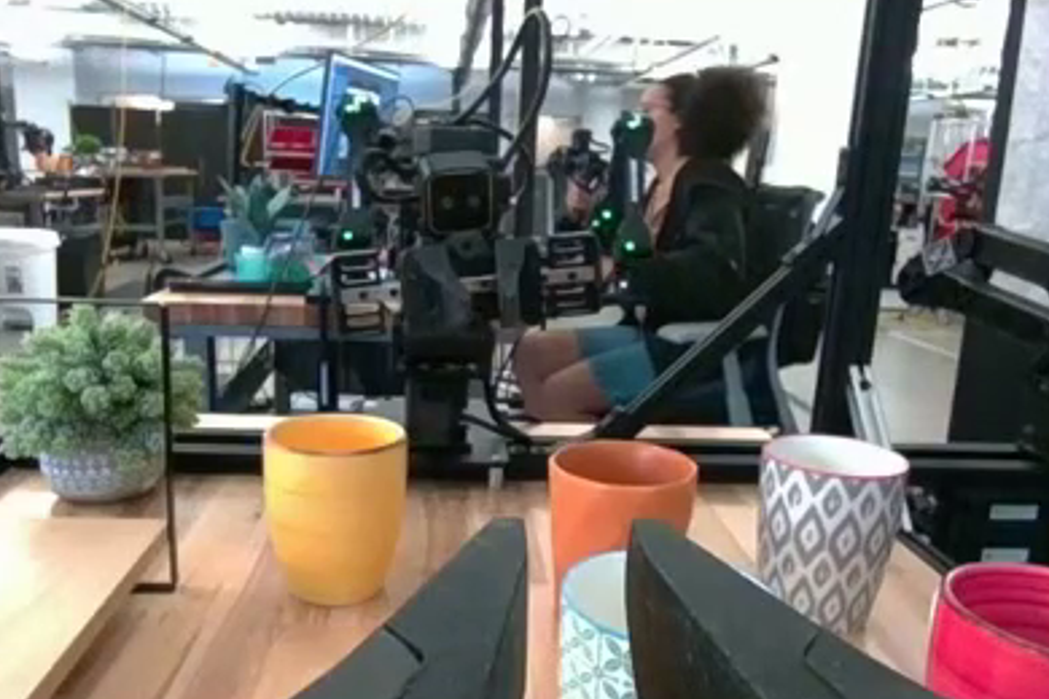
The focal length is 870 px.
How far into the scene is the mug at <835, 479>, counting from the camera in inches? Roughly is fine. Answer in a sentence. The range from the camera to the mug at <835, 479> is 19 in.
What does the potted plant at <82, 391> measure across in inches? Roughly is fine. Answer in a sentence. The width of the potted plant at <82, 391> is 5 in.
